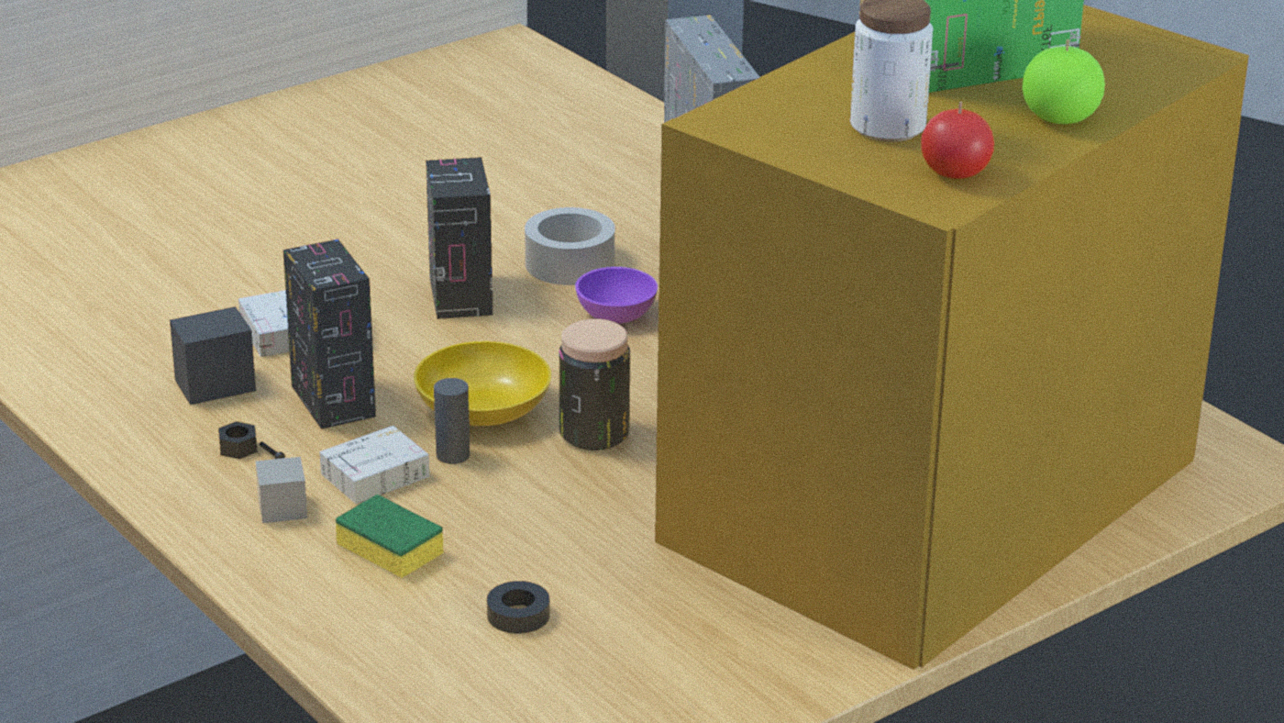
Q: What is the Euclidean distance between the nut at (237, 439) and the box at (329, 333) in m?
A: 0.15
Q: What's the range from the camera to the nut at (237, 439) in m?
A: 2.75
Q: If I'm looking through this camera, how far away is the point at (404, 568) in m?
A: 2.56
Q: From the camera's viewpoint, is the point at (850, 607) closer in than the point at (699, 45)?
A: yes
Q: Which of the point at (891, 137) and the point at (455, 355) is at the front, depth-wise?
A: point at (891, 137)
Q: What distance is there between the block at (213, 355) and the point at (457, 384) in m?
A: 0.29
Q: For this image, determine the depth of the box at (329, 333). (in m)
A: 2.75
